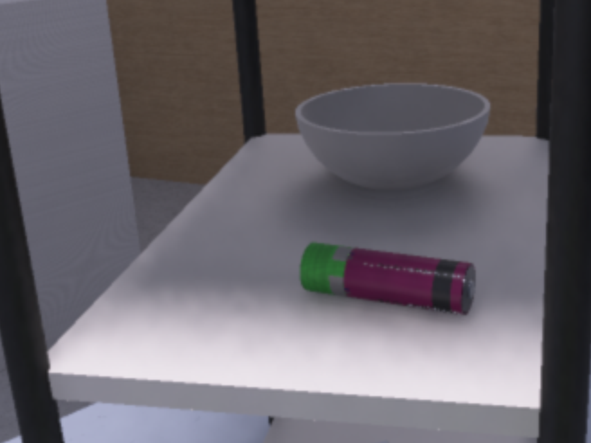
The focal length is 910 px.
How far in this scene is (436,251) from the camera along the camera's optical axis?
42.3cm

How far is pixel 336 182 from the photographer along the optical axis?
0.520 meters

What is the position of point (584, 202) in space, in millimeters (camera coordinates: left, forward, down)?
(-84, 264, -5)

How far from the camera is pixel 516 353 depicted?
0.334m

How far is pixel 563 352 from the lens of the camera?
0.283m

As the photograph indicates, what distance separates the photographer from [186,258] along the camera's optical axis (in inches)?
17.08

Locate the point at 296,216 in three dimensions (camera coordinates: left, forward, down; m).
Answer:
(-0.001, 0.475, -0.002)

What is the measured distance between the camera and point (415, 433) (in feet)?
2.180

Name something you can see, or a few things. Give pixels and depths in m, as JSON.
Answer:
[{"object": "battery", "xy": [388, 278], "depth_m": 0.365}, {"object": "bowl", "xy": [391, 114], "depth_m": 0.558}]

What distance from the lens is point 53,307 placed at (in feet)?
8.984

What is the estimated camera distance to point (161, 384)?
1.094ft
